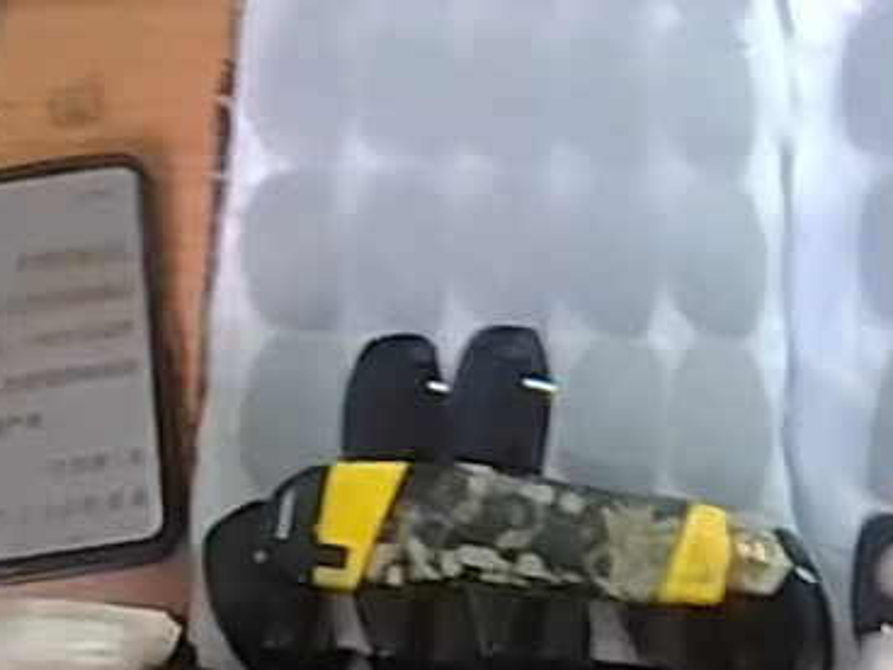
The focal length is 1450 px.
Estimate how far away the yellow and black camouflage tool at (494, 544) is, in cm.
44.9
